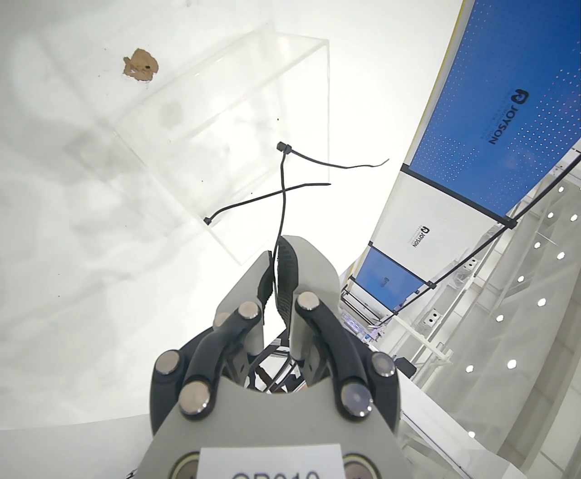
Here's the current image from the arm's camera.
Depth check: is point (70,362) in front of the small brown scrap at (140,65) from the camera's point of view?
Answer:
no
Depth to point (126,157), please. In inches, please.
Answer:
~4.5 inches
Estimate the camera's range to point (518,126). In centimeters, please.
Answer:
~122.8 centimeters
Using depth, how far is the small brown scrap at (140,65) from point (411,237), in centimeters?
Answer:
~346.8 centimeters
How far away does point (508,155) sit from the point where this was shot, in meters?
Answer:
~1.414 meters
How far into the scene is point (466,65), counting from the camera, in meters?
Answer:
~1.216 meters
